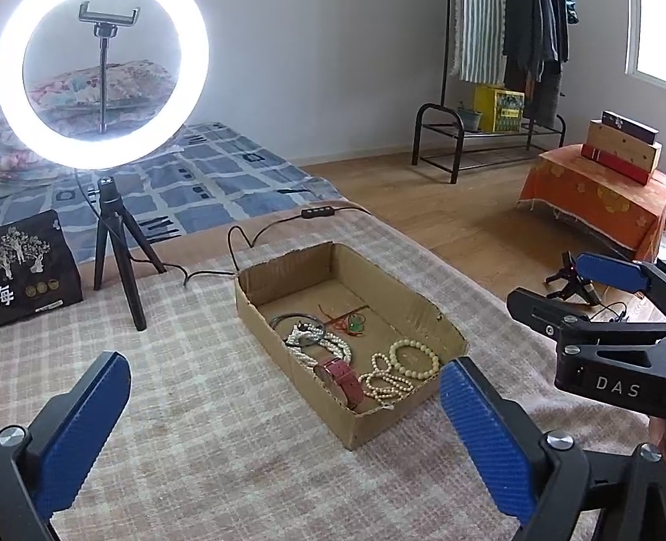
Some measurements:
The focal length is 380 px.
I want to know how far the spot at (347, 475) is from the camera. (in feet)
Approx. 1.1 feet
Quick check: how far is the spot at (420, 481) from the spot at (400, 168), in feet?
Approx. 6.3 feet
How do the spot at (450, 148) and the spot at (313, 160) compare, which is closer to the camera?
The spot at (313, 160)
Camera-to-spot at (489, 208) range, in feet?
Approx. 5.5 feet
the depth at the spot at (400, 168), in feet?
Approx. 6.7 feet
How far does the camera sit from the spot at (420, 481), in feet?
Approx. 1.0 feet
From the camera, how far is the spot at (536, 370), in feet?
Approx. 1.4 feet
